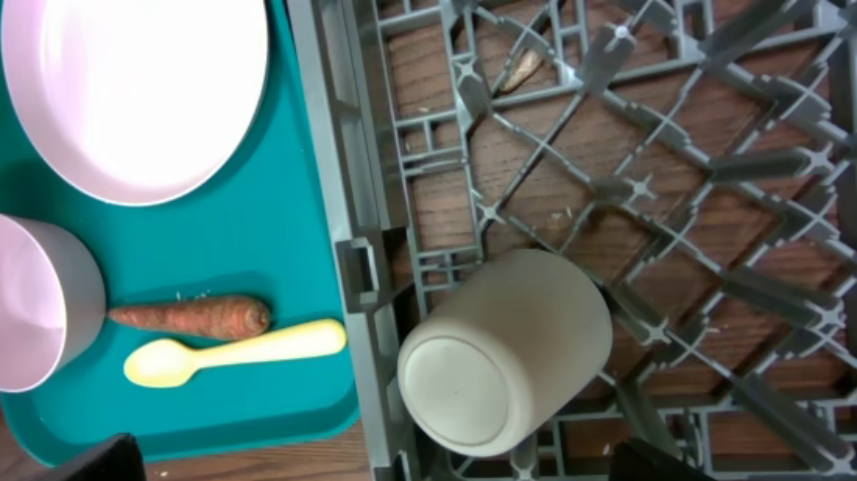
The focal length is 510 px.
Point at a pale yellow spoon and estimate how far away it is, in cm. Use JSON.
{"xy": [165, 363], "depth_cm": 33.6}
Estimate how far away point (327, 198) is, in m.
0.20
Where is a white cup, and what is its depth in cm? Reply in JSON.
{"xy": [505, 352], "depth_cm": 17.1}
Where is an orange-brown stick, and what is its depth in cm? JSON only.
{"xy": [231, 318], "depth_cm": 30.4}
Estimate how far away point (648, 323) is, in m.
0.18
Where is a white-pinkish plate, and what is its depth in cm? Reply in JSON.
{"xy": [134, 72], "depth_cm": 31.8}
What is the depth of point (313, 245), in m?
0.31
